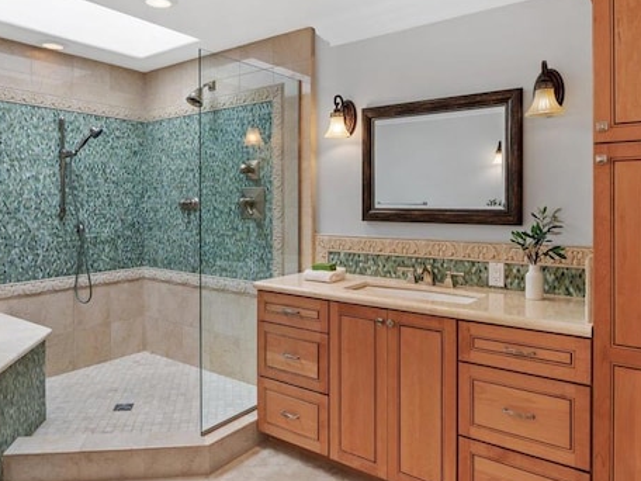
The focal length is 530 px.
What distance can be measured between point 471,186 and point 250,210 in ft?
4.16

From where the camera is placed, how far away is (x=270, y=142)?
3.33 meters

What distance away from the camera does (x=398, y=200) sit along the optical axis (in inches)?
121

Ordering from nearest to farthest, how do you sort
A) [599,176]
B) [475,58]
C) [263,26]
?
[599,176], [475,58], [263,26]

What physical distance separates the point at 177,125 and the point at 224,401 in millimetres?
2322

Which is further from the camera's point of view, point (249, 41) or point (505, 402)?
point (249, 41)

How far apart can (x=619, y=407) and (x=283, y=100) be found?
7.98 feet

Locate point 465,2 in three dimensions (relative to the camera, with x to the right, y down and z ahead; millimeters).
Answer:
(736, -1216, 2830)

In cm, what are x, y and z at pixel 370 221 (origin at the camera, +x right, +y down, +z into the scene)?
(29, -11, 321)

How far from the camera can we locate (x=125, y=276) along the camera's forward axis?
4369 mm

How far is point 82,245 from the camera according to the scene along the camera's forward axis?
4035 mm

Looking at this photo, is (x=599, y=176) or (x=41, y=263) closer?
(x=599, y=176)

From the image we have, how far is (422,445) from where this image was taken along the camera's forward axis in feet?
7.75

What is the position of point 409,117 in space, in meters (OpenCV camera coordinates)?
(0.49, -0.68, 3.03)

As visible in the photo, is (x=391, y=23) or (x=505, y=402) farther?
(x=391, y=23)

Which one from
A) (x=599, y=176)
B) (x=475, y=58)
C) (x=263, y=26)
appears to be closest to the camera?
(x=599, y=176)

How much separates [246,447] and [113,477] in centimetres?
72

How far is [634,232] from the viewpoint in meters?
1.92

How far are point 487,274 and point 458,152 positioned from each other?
2.15 feet

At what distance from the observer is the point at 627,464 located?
6.28 ft

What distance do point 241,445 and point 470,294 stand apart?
147 centimetres

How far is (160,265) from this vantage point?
4409 millimetres

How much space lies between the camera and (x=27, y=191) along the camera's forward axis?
3.64 m
